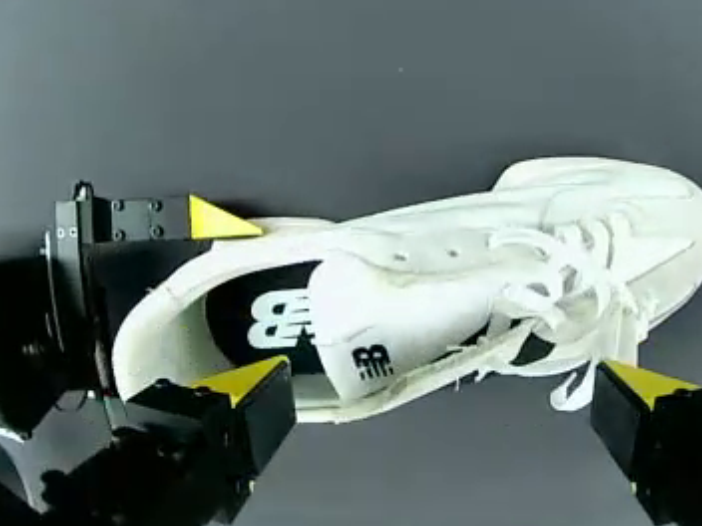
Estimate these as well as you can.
Input: Which is the more distant of the surface at x=284, y=485 and the surface at x=268, y=134?
Output: surface at x=284, y=485
Input: Tell me the distance from the viewpoint to the surface at x=148, y=38. Answer in cm. Number only.
Output: 22.8
Input: What distance is the surface at x=130, y=14 from the camera at? Answer in cm. Number only.
Output: 22.8
Input: Would you say the surface at x=182, y=118 lies more than 10 centimetres from where the camera is?
Output: yep
Input: Report the depth value at the surface at x=134, y=60. Answer in cm. Number only.
Output: 23.2
